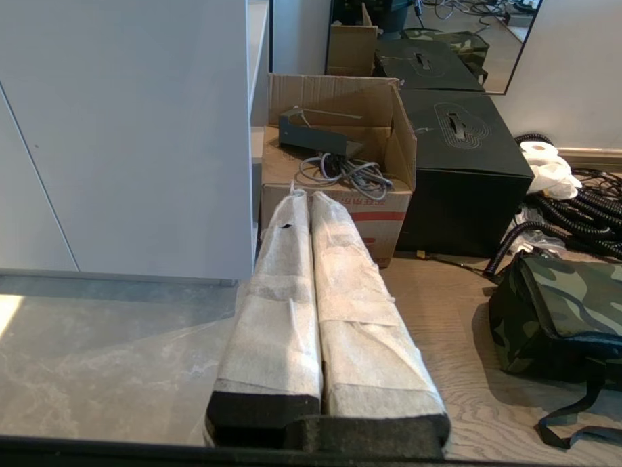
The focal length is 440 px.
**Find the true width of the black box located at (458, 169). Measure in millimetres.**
Somewhere near 238 mm.

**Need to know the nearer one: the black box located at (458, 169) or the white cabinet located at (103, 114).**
The white cabinet sits closer.

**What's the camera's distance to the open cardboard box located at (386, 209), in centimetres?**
Around 90.5 cm.

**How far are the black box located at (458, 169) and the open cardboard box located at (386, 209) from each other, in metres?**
I get 0.169 m.

